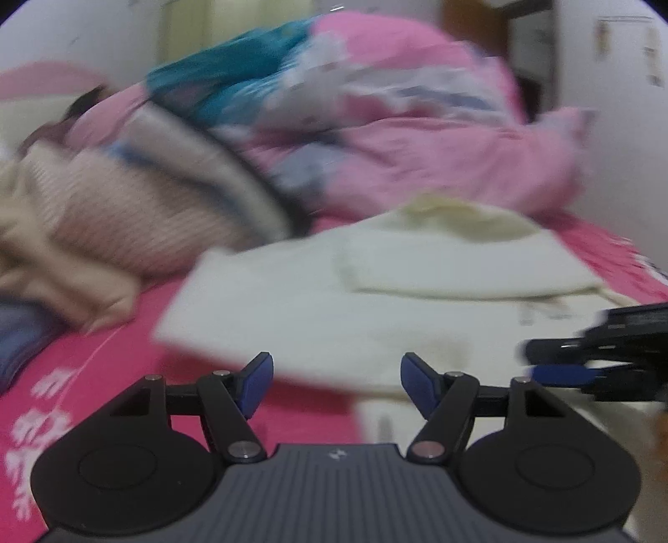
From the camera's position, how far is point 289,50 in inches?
24.14

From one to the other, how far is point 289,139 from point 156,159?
0.382 m

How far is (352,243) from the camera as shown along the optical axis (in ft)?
1.358

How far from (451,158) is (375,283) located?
0.368 metres

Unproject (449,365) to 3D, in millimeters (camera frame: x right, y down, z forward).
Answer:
(92, 64, 236)

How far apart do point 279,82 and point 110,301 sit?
0.556m

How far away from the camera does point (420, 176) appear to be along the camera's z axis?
0.536 meters

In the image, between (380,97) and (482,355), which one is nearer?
(482,355)

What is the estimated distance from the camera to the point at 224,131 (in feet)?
1.984

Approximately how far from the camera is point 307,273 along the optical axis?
0.350m

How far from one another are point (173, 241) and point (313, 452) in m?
0.341

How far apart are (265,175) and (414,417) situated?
0.339 meters

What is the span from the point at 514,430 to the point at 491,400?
0.025 m

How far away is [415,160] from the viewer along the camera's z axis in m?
0.550

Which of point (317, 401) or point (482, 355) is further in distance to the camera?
point (482, 355)

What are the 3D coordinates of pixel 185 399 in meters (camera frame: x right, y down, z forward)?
(-0.047, 0.035, 0.086)

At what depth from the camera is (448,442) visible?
0.063 metres

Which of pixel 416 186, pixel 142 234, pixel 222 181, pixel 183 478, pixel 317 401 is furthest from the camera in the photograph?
pixel 416 186

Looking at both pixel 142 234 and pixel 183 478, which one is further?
pixel 142 234

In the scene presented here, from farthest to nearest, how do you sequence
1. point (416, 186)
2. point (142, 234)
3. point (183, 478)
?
point (416, 186) > point (142, 234) > point (183, 478)

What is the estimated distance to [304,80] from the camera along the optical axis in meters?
0.548

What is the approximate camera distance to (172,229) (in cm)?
33.1

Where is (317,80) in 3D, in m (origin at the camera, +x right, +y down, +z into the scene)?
(-0.040, -0.433, 0.550)
